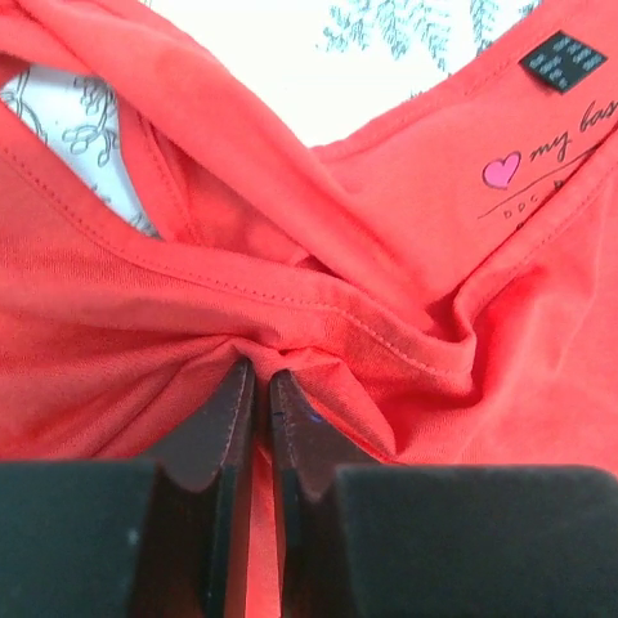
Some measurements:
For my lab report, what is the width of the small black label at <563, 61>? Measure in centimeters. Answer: ~1.7 centimeters
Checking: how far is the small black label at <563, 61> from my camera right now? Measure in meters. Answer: ~0.145 meters
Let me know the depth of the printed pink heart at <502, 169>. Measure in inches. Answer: ~5.8 inches
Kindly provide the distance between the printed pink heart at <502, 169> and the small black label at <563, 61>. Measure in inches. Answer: ~1.4 inches
